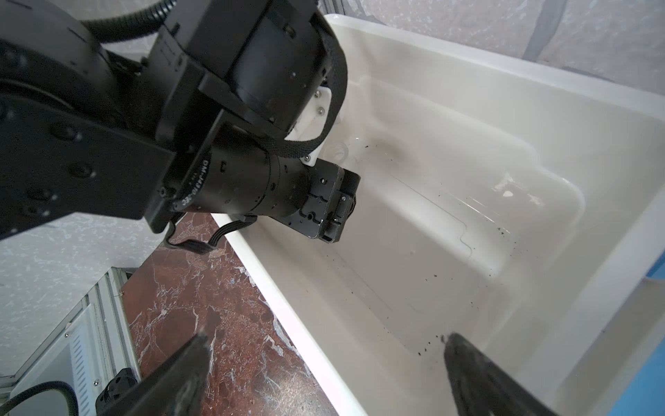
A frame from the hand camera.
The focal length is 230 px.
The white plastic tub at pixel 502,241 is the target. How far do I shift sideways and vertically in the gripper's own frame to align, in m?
0.21 m right, then 0.07 m down
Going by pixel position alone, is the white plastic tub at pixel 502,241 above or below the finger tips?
above
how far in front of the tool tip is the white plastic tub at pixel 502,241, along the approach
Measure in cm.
about 16 cm
